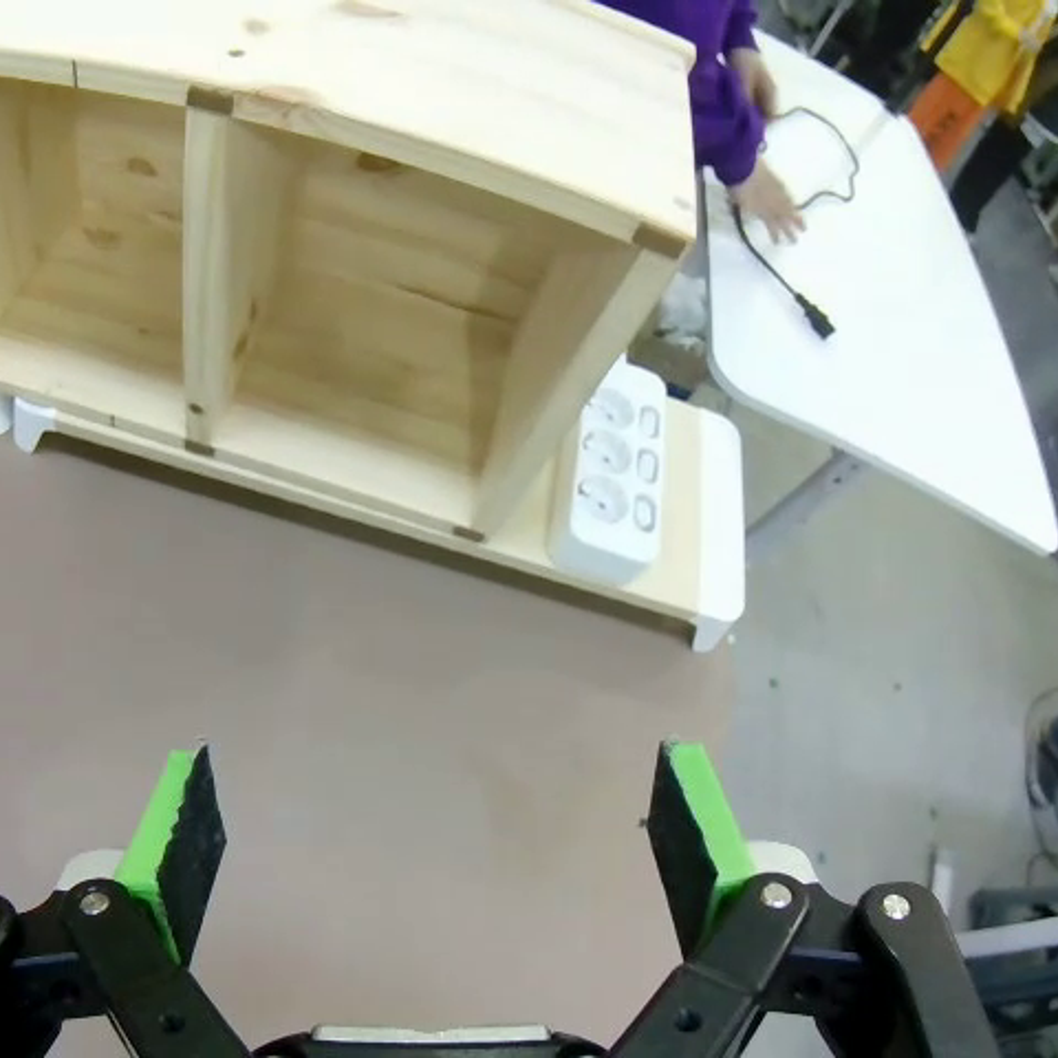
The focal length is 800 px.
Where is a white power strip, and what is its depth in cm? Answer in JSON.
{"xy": [607, 527], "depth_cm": 52.6}
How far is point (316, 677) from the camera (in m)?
0.527
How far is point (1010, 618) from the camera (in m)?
2.070
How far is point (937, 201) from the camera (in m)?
1.226
